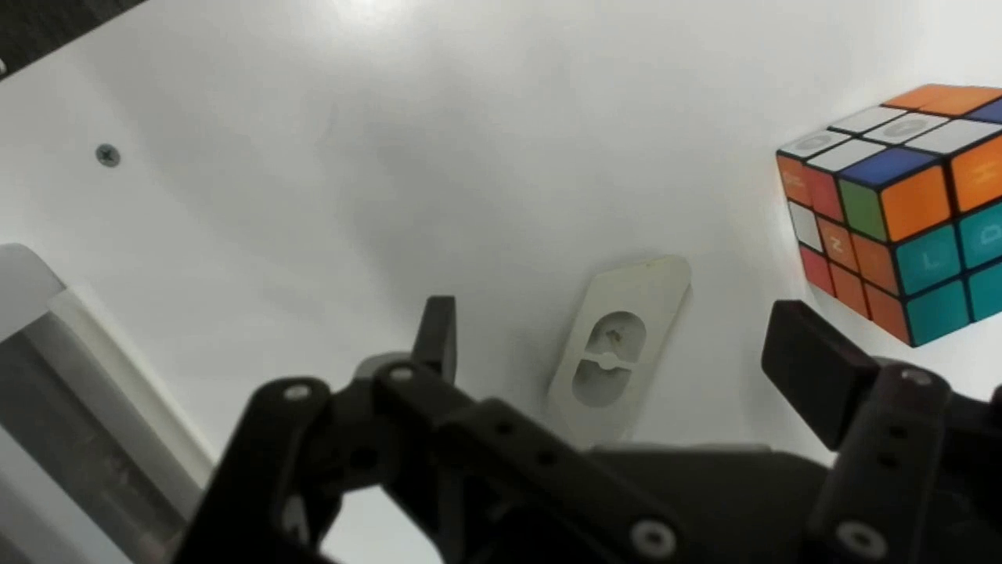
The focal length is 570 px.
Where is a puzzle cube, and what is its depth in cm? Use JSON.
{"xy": [914, 207], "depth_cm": 16.0}
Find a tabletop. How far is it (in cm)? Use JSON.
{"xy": [502, 171], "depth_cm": 20.6}
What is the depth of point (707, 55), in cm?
19.6
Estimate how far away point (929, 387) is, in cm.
11.2
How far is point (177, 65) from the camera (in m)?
0.187
